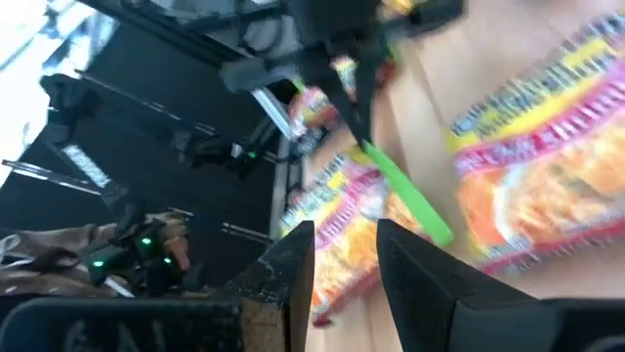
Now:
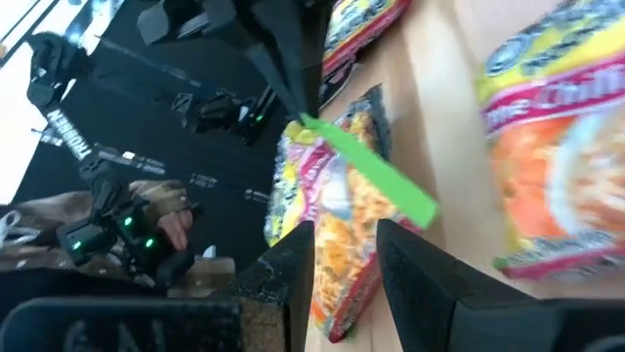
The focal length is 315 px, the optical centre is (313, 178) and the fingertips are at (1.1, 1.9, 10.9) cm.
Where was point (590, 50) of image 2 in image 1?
[514, 128]
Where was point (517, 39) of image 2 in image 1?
[472, 114]
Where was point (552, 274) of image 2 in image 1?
[500, 269]
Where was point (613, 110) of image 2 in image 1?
[529, 166]
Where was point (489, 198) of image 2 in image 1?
[459, 222]
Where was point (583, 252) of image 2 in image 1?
[516, 252]
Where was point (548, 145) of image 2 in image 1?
[494, 185]
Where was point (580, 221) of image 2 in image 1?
[514, 233]
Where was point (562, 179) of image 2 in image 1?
[502, 207]
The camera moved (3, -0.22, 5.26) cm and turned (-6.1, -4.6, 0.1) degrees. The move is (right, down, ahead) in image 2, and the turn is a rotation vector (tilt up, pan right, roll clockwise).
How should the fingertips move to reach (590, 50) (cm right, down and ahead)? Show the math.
Same point in image 1: (514, 128)
Lens distortion: small
Without the rotation = (514, 128) rotated by (6.1, 4.6, -0.1) degrees = (557, 88)
Parallax in y = 88 - 50 = 38 px
Pixels from centre = 88 - 178 = -90 px
Depth = (focal length * move down - pixels from centre * move ahead) / parallax = (315 * (-0.22) - (-90) * 5.26) / 38 = (-69.3 - (-473.4)) / 38 = 404.1 / 38 = 10.6 cm
Right of the camera ~ 9.5 cm
Down from the camera ~ -4.4 cm
From the fingertips = (right, down, depth) - fingertips = (9.5, -4.4, 10.6) - (1.1, 1.9, 10.9) = (8.4, -6.3, -0.3) cm
Between the fingers? no
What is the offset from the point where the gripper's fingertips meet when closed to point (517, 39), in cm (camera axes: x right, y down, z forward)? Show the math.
Same point in image 1: (472, 114)
Lens distortion: small
Without the rotation = (472, 114) rotated by (6.1, 4.6, -0.1) degrees = (510, 74)
Parallax in y = 74 - 39 = 35 px
Pixels from centre = 74 - 178 = -104 px
Depth = (focal length * move down - pixels from centre * move ahead) / parallax = (315 * (-0.22) - (-104) * 5.26) / 35 = (-69.3 - (-547.04)) / 35 = 477.74 / 35 = 13.6 cm
Right of the camera = (x - centre x) * depth / focal length = (517 - 313) * 13.6 / 315 = 8.8 cm
Down from the camera = (y - centre y) * depth / focal length = (39 - 178) * 13.6 / 315 = -6.0 cm
From the fingertips = (right, down, depth) - fingertips = (8.8, -6.0, 13.6) - (1.1, 1.9, 10.9) = (7.7, -7.9, 2.7) cm
Between the fingers? no
